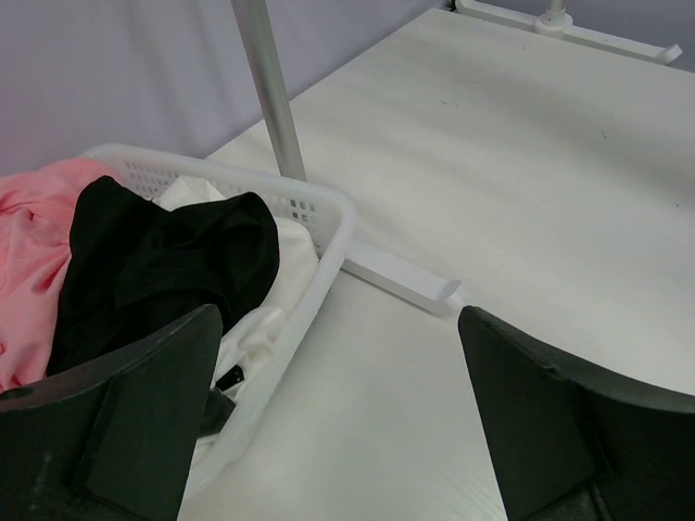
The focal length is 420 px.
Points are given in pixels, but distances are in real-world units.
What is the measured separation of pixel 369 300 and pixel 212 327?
0.29 meters

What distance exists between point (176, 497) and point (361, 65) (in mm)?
701

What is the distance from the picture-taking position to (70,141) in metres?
0.48

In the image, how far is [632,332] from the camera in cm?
36.2

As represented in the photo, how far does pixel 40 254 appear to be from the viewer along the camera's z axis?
0.31 metres

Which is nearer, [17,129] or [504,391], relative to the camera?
[504,391]

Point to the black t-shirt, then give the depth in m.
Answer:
(163, 261), 0.272 m

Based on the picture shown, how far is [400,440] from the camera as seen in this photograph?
340mm

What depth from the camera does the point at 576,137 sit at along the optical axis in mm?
516

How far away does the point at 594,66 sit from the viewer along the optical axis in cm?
59.4

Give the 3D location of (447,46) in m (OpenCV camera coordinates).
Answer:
(0.161, -0.357, 0.687)

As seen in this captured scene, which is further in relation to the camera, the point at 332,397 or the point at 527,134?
the point at 527,134

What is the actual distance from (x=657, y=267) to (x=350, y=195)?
12.82 inches

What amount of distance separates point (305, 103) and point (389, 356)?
17.22 inches

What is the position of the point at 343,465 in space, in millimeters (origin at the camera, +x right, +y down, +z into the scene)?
(-4, 160, 336)

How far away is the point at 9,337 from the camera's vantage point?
0.880 feet

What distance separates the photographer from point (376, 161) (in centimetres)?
54.7
